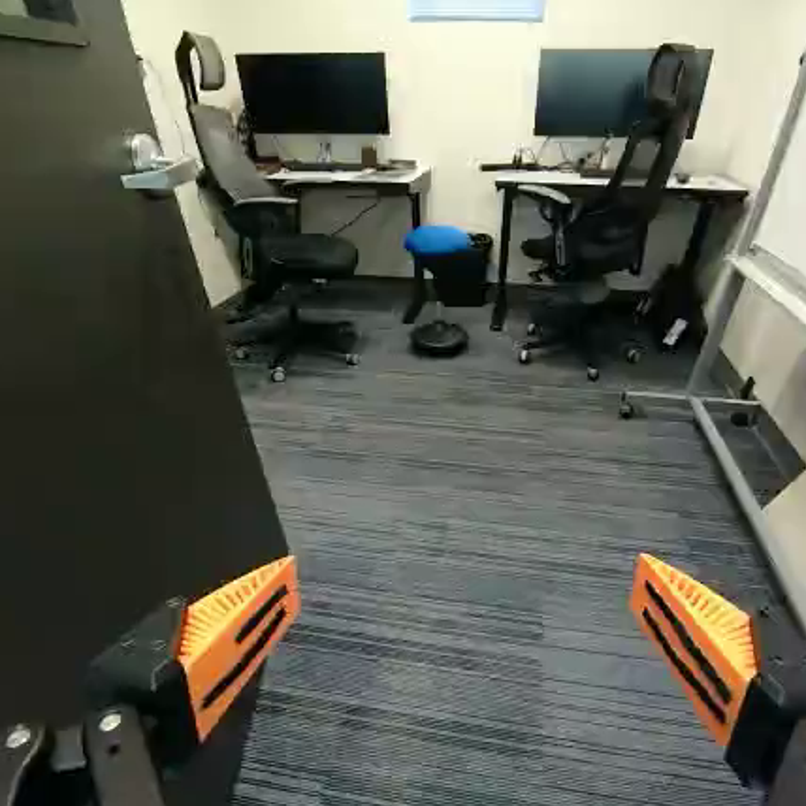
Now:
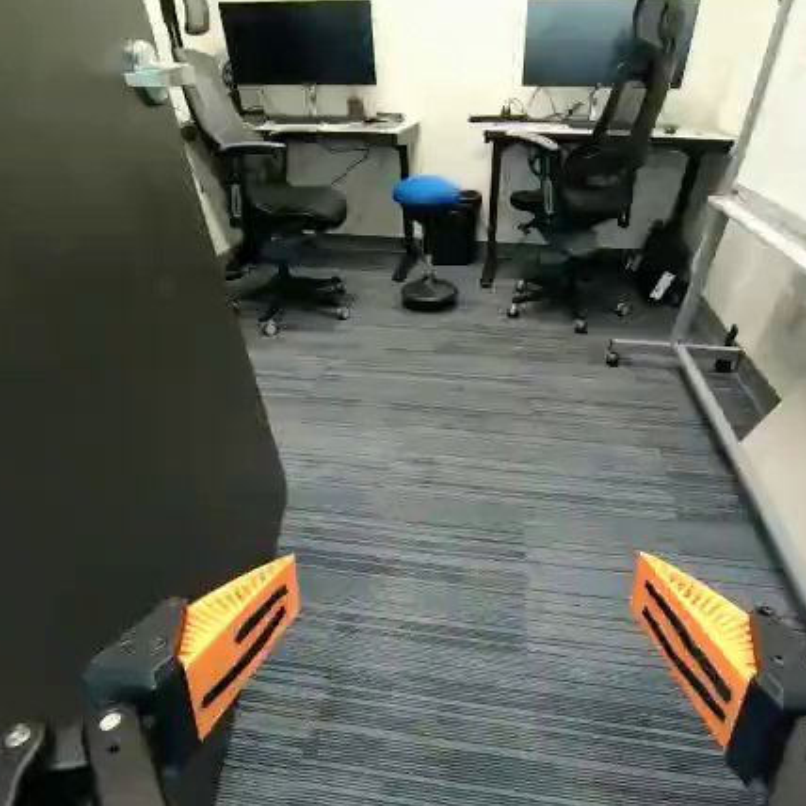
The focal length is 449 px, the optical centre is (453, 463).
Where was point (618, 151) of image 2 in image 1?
[631, 204]
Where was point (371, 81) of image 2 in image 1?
[385, 130]
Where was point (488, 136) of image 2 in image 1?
[500, 185]
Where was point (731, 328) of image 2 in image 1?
[747, 380]
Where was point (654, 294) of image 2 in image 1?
[667, 340]
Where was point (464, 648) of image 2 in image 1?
[475, 749]
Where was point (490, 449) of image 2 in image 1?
[502, 512]
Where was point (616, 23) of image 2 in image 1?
[627, 74]
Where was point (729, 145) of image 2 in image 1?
[744, 196]
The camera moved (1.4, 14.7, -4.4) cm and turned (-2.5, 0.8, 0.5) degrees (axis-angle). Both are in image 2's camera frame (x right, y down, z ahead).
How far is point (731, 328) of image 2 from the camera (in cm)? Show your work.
Match in image 1: (747, 380)
Lens distortion: small
Without the rotation = (747, 380) rotated by (2.5, -0.8, -0.5) degrees = (740, 358)
Parallax in y = 358 − 328 = 30 px
Pixels from centre = 358 − 463 = -105 px
Depth = (focal length × move down − pixels from centre × move ahead) / parallax = (449 × 14.7 − (-105) × (-4.4)) / 30 = (6600.3 − 462) / 30 = 6138.3 / 30 = 204.6 cm
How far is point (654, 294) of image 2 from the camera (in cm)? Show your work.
Match in image 1: (667, 340)
Lens distortion: small
Without the rotation = (667, 340) rotated by (2.5, -0.8, -0.5) degrees = (661, 318)
Parallax in y = 318 − 294 = 24 px
Pixels from centre = 318 − 463 = -145 px
Depth = (focal length × move down − pixels from centre × move ahead) / parallax = (449 × 14.7 − (-145) × (-4.4)) / 24 = (6600.3 − 638) / 24 = 5962.3 / 24 = 248.4 cm
